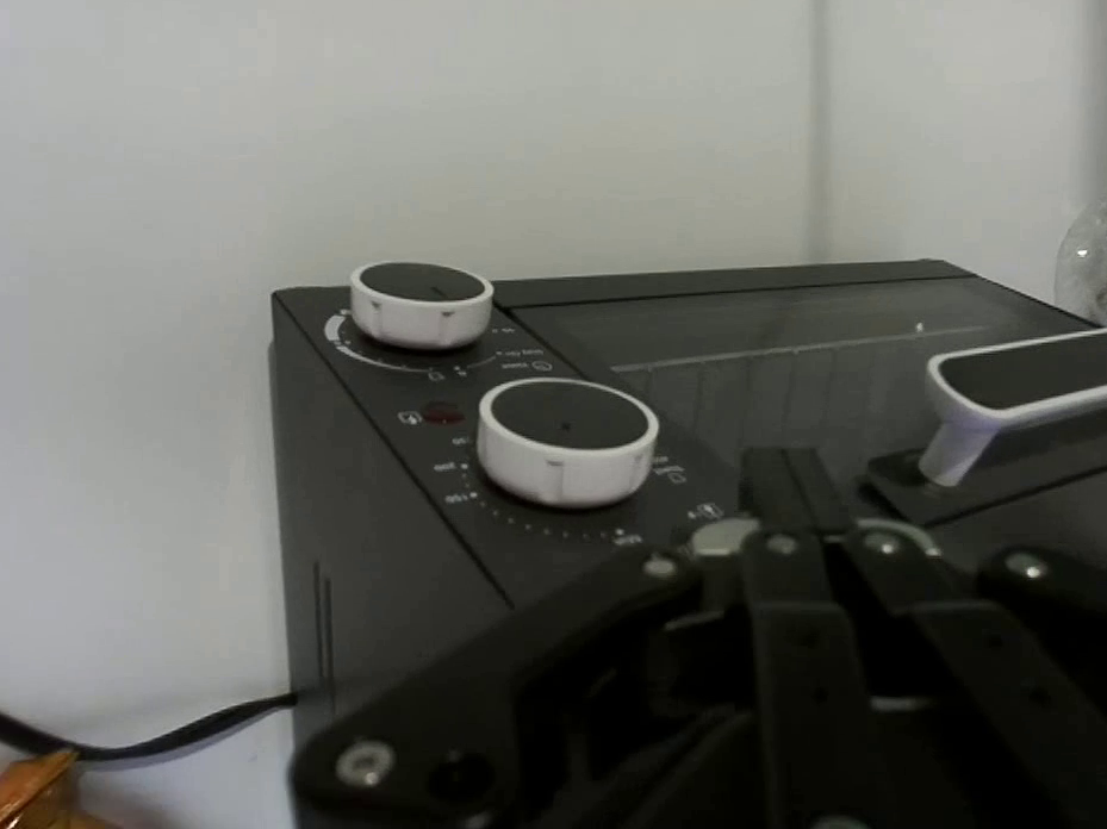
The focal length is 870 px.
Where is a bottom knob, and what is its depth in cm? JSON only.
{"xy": [564, 428], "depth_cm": 19.5}
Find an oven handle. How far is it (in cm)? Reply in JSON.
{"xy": [1003, 386], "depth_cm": 21.9}
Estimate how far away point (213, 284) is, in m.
0.289
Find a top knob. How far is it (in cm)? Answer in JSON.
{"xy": [421, 303], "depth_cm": 24.4}
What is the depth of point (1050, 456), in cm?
26.9
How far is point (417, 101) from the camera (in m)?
0.308
